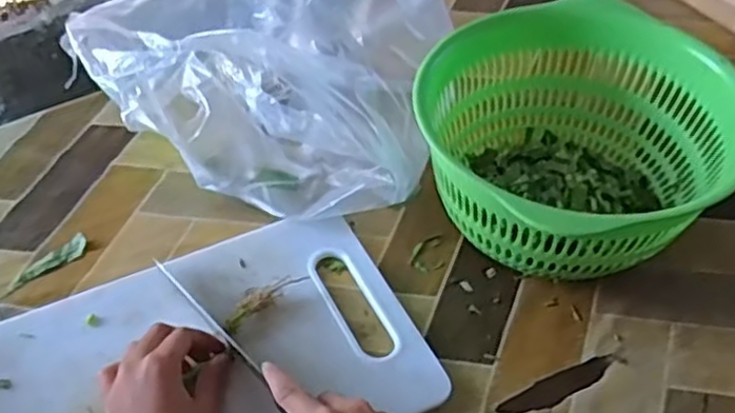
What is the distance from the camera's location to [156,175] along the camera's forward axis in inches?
25.28

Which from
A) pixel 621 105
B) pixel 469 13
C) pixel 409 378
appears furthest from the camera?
pixel 469 13

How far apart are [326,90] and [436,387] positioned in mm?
233

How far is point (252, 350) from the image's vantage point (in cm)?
51.7

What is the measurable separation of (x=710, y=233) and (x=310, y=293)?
318 mm

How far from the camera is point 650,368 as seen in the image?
52.5 centimetres

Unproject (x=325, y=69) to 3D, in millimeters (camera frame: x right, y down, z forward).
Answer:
(-33, -102, 562)

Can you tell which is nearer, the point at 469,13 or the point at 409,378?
the point at 409,378

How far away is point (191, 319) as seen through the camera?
539 mm

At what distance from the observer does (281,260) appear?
57.7 centimetres

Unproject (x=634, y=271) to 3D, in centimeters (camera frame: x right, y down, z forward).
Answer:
(19.8, 5.0, 57.8)

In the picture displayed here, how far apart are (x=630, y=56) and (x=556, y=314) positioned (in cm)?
21.3

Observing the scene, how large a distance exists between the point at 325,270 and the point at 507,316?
0.462ft

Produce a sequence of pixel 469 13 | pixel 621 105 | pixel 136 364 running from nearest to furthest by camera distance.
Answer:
1. pixel 136 364
2. pixel 621 105
3. pixel 469 13

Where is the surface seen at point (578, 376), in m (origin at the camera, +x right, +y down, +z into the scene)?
(0.144, 0.119, 0.521)

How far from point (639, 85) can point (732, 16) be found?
24.4cm

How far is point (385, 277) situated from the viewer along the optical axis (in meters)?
0.567

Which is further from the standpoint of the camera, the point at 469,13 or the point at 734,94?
the point at 469,13

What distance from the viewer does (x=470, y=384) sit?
1.680 feet

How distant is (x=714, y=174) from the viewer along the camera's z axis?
548mm

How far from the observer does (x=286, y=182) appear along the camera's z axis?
0.626 metres

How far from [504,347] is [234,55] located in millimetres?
301
